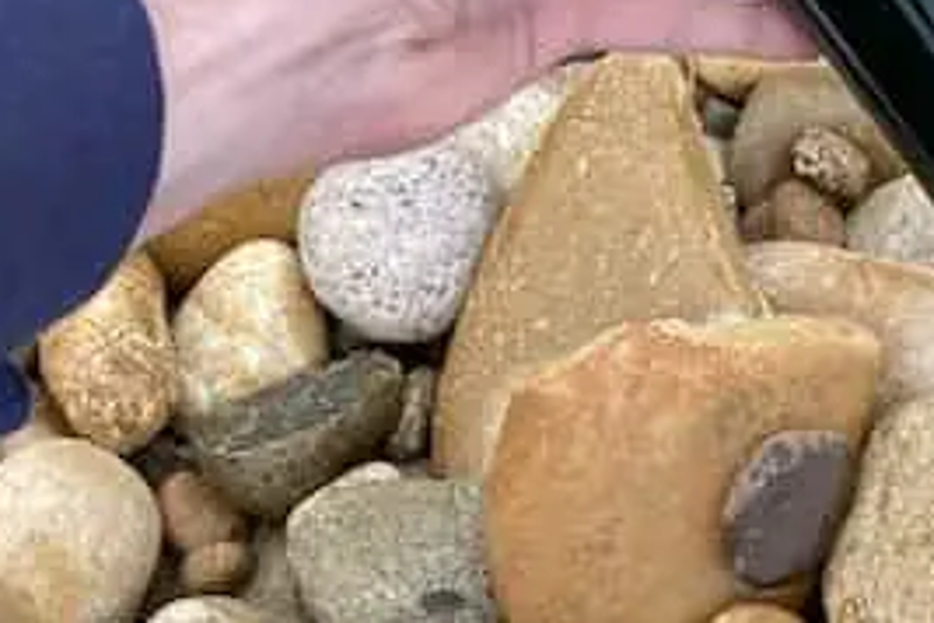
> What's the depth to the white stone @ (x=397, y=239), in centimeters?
97.3
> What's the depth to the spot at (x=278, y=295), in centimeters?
97.2
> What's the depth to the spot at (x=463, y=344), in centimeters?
96.0
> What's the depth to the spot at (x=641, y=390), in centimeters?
89.1
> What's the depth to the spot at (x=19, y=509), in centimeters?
91.7
